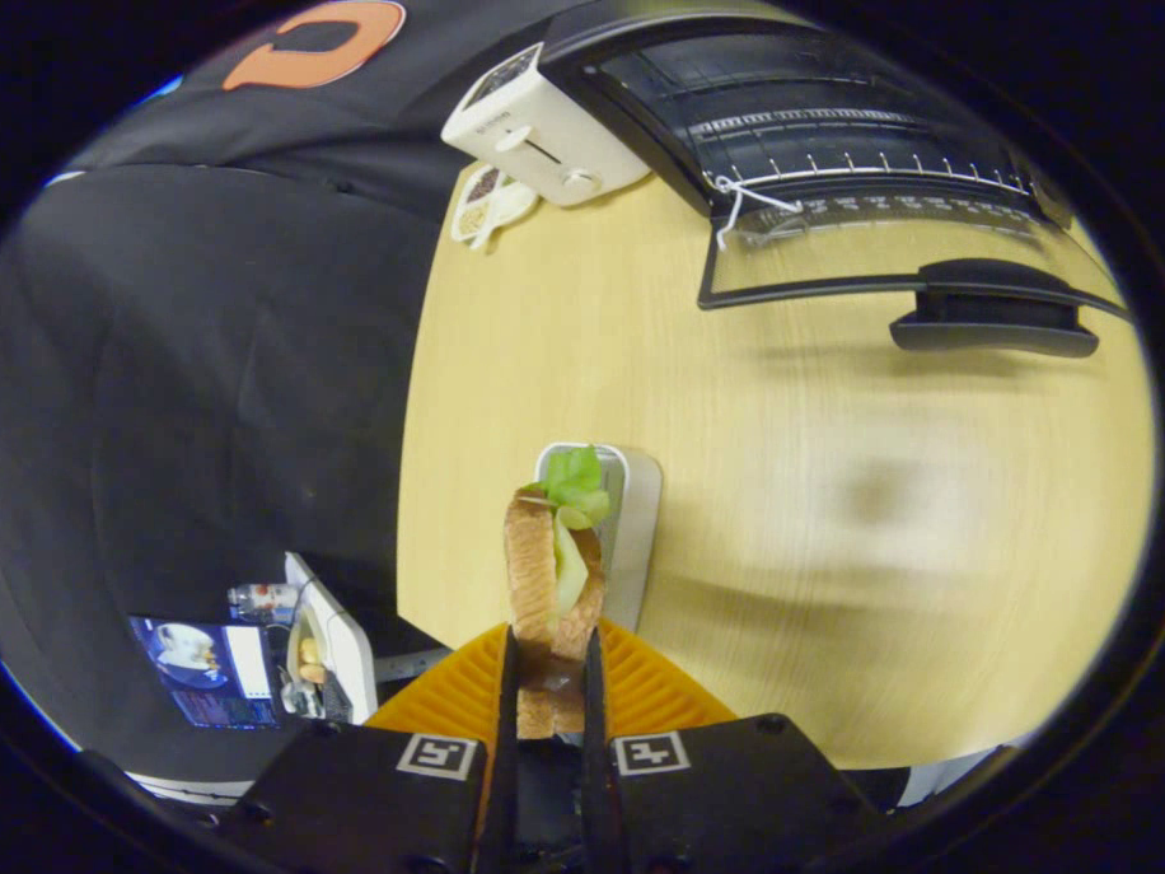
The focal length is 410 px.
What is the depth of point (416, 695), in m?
0.088
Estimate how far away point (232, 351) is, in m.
0.629
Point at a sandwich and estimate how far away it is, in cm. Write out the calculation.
Pixel: (571, 596)
Endpoints: (509, 589), (603, 595)
Size in pixels = √((603 - 509)² + (595 - 589)²) = 94 px
Physical size ≈ 3.2 cm
Distance = focal length · physical size / size in pixels = 410 · 3.2 / 94 = 14.0 cm
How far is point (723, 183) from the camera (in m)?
0.186
